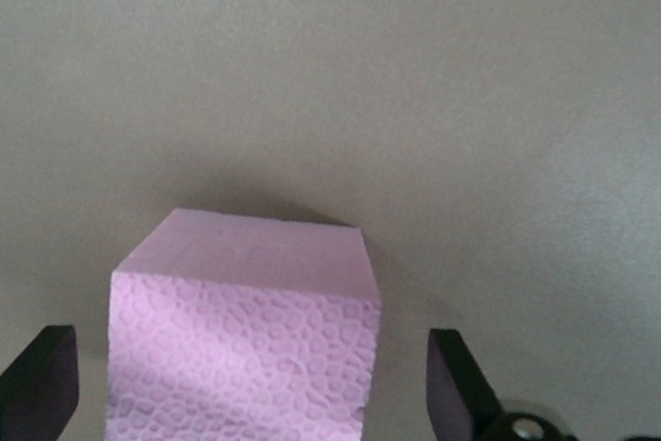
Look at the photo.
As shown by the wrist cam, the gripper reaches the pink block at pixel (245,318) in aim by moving up.
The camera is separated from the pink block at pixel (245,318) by 5.2 inches.
